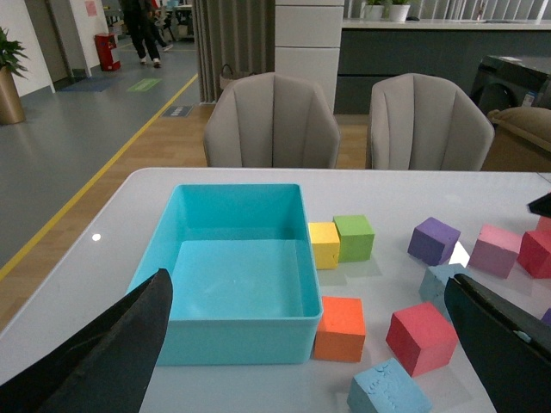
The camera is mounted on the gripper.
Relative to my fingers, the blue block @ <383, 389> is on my right.
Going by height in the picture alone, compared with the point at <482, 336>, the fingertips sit higher.
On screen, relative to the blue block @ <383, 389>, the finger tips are higher.
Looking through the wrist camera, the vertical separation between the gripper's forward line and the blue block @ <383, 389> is 0.276 m down.
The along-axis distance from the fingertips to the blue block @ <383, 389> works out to 0.142 m.
